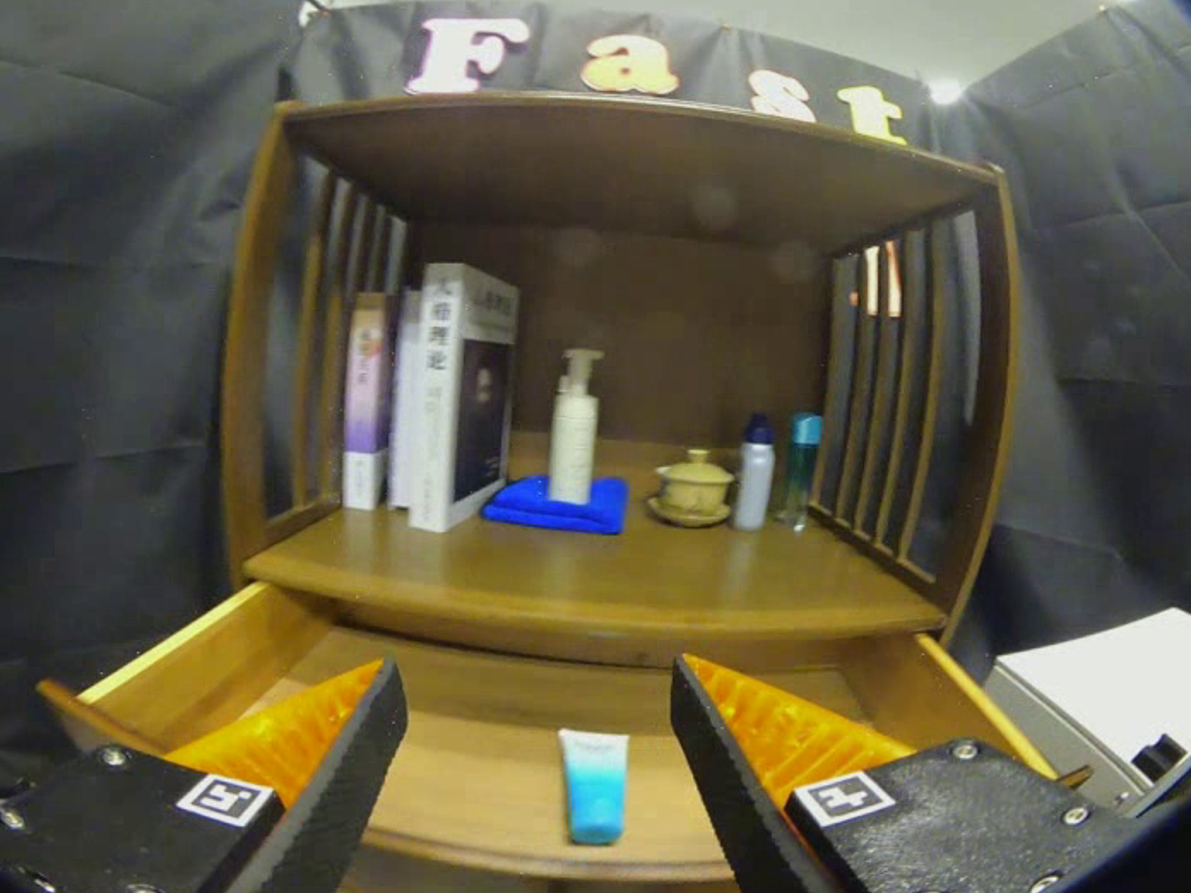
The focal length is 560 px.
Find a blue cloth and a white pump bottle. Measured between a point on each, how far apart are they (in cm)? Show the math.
Blue cloth: pixel (524, 503), depth ≈ 55.4 cm
White pump bottle: pixel (577, 404), depth ≈ 57.7 cm
Gap across the image ≈ 12.7 cm
Depth gap = 57.7 - 55.4 = 2.3 cm
Distance = sqrt(gap across the image^2 + depth gap^2) = sqrt(12.7^2 + 2.3^2) = 12.9 cm
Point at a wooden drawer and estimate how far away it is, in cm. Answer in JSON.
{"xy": [288, 635], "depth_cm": 39.7}
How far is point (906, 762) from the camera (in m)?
0.064
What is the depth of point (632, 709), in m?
0.387
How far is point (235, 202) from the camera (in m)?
0.944
